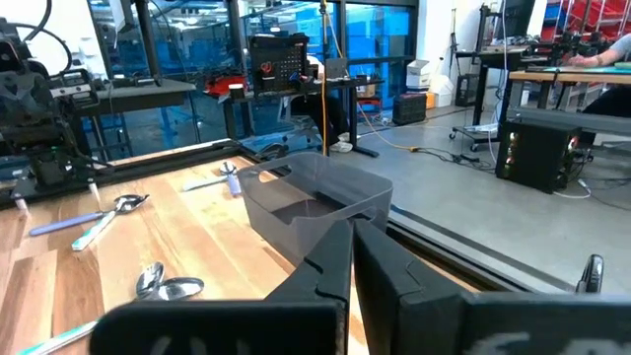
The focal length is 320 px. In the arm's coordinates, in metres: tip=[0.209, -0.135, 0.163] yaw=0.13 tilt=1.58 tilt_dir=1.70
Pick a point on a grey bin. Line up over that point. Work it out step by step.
Grey bin: at (311, 201)
Going straight down, the gripper lands: below the picture
Gap right in the picture ≈ -0.034 m
Gap up in the picture ≈ 0.377 m
Picture right, in the arm's axes = (cos(yaw), sin(yaw)) = (cos(0.13), sin(0.13)) = (0.992, 0.130)
Picture up, in the arm's axes = (-sin(yaw), cos(yaw)) = (-0.130, 0.992)
Move = gap right * picture right + gap up * picture up = -0.034 * (0.992, 0.130) + 0.377 * (-0.130, 0.992) = (-0.083, 0.370) m
Target = tip + move = (0.209, -0.135) + (-0.083, 0.370) = (0.126, 0.235) m
Distance to move = sqrt((-0.083)^2 + 0.370^2) = 0.379 m
Lined up before moving (within 0.02 m)? 0.379 >= 0.02, so no
